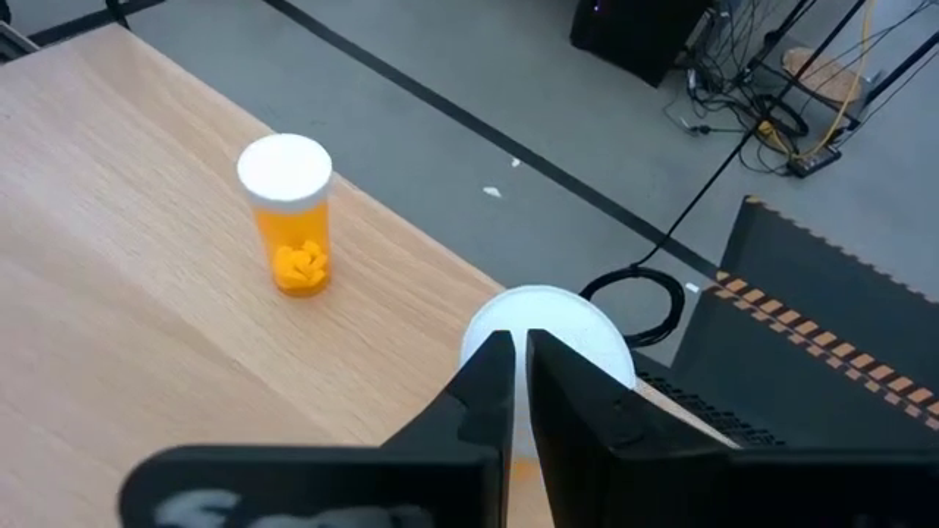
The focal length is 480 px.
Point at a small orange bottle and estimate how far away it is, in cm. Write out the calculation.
Location: (285, 163)
Endpoints: (254, 214), (327, 214)
Size in the image = 327 - 254 = 73 px
Physical size: about 2.1 cm
Depth = focal length * physical size / size in the image = 480 * 2.1 / 73 = 13.8 cm
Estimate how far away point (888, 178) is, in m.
2.148
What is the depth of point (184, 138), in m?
0.212
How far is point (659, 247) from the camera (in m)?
1.634
